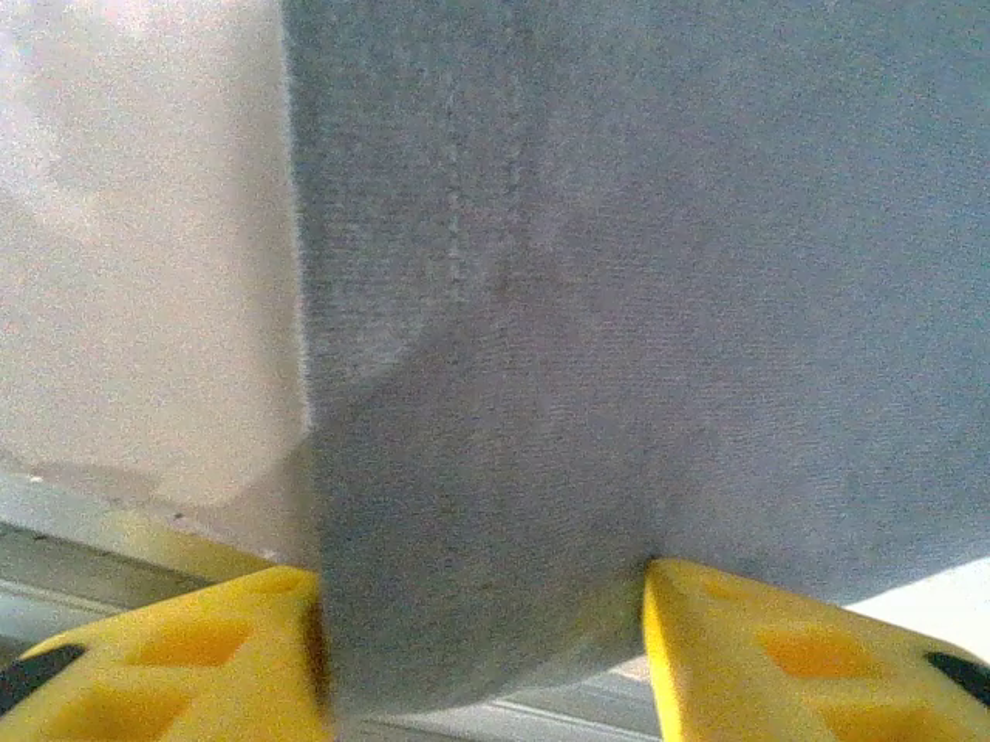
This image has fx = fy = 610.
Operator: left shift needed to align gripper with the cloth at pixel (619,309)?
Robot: no
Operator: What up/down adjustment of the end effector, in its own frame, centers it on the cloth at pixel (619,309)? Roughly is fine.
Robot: 4 centimeters up relative to the gripper axis.
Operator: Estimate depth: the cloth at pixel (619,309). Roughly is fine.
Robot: I'd say 8 centimeters.
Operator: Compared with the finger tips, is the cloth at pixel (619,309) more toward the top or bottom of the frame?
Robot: The cloth at pixel (619,309) is closer to the top edge than the finger tips.
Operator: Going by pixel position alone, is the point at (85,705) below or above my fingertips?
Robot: The point at (85,705) appears below the fingertips in the photo.
